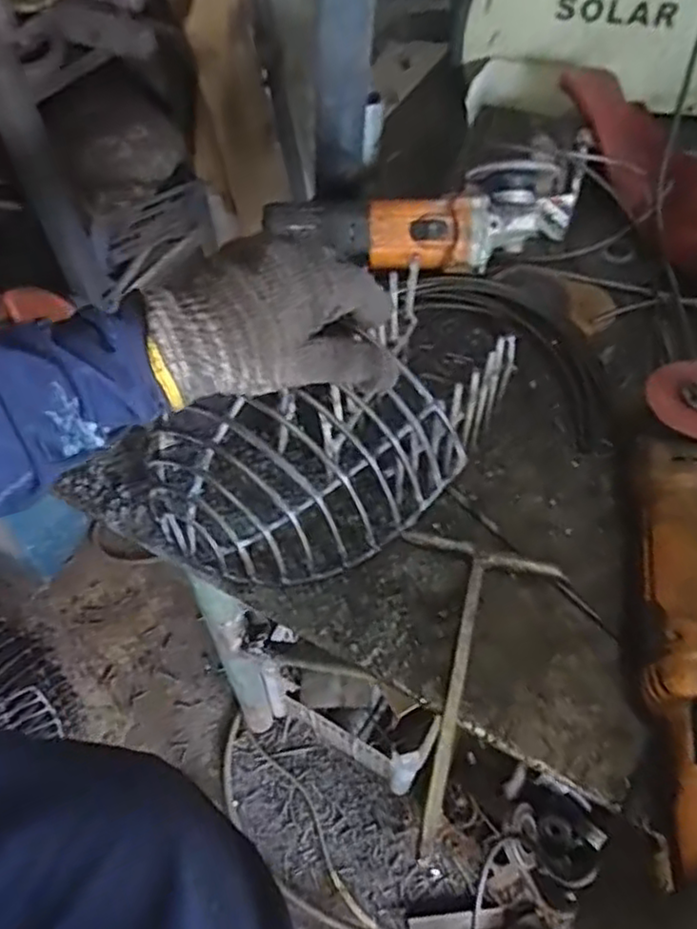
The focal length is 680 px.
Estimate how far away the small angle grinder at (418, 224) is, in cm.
64.7
